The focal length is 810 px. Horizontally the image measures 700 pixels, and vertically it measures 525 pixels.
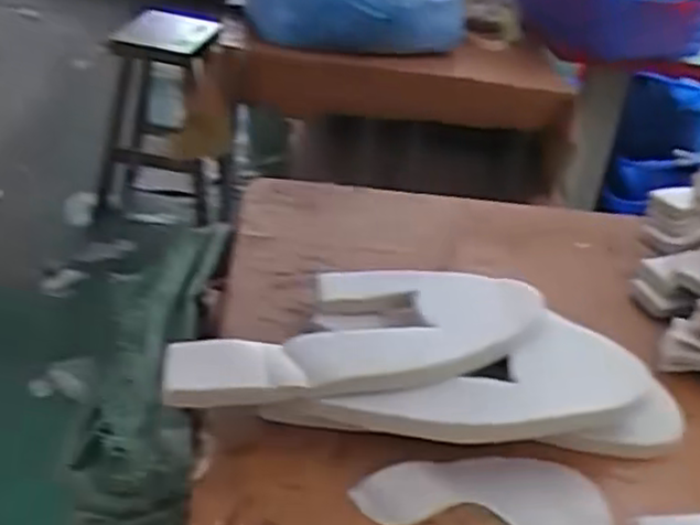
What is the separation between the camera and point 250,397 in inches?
24.62

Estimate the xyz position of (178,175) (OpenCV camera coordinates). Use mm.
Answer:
(-428, -219, 2169)

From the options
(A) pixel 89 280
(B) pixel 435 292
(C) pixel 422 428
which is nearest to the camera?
(C) pixel 422 428

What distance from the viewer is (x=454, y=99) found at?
152.3cm

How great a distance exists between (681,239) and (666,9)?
844 mm

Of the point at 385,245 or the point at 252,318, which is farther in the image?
the point at 385,245

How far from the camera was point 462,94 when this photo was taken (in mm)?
1534

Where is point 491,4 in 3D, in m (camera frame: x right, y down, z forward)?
(0.295, -0.535, 1.684)

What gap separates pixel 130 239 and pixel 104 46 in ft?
3.148

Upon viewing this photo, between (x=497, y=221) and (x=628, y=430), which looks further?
(x=497, y=221)

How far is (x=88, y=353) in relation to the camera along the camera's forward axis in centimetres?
178.3

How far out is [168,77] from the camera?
2.510 m

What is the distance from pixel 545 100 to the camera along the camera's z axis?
1.547 metres

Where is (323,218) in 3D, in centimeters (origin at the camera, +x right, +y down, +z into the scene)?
(-2.9, -5.1, 98.1)

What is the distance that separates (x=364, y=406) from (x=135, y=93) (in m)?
1.849

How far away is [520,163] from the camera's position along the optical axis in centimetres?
166.5

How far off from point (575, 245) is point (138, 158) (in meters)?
1.391

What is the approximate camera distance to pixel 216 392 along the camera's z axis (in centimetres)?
61.7

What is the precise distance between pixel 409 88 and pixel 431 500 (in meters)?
1.034

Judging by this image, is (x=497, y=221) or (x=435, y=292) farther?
(x=497, y=221)

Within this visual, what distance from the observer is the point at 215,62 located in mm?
1523

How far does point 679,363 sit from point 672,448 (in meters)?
0.134

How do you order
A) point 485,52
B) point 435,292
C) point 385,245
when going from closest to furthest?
point 435,292, point 385,245, point 485,52
